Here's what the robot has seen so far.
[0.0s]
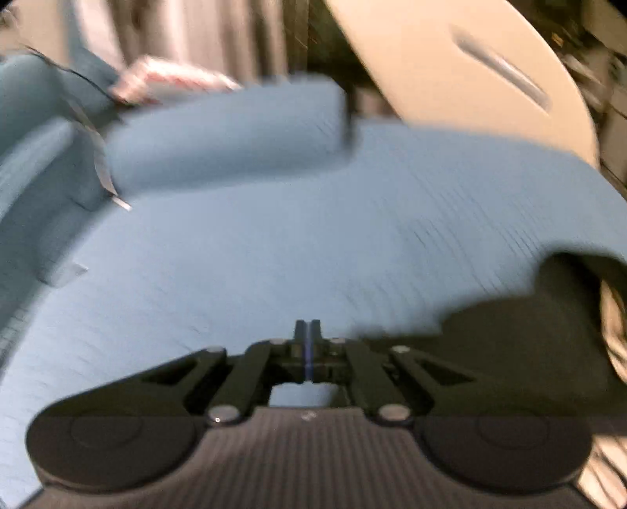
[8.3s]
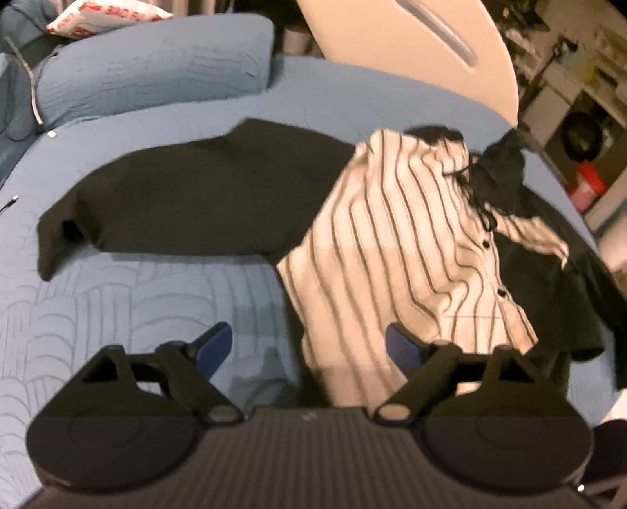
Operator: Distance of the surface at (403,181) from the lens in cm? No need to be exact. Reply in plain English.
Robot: Close to 34 cm.
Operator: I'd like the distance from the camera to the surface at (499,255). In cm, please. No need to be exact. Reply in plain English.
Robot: The surface at (499,255) sits about 32 cm away.
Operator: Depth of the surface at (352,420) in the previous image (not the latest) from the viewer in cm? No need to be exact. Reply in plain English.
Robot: Close to 6 cm.
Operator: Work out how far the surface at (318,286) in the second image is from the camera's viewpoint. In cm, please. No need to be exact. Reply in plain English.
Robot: Close to 27 cm.
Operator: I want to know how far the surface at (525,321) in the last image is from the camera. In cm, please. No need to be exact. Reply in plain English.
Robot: Close to 28 cm.
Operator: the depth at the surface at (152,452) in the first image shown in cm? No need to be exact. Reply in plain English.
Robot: Maybe 4 cm.
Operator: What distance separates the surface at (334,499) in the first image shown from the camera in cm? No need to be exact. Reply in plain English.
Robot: Maybe 4 cm.
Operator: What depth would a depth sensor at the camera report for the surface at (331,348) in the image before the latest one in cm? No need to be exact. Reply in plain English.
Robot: The surface at (331,348) in the image before the latest one sits about 11 cm away.
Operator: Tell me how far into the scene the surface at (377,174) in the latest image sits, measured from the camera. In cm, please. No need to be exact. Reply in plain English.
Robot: Around 34 cm.
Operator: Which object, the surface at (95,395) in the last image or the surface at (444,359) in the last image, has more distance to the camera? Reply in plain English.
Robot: The more distant is the surface at (444,359) in the last image.
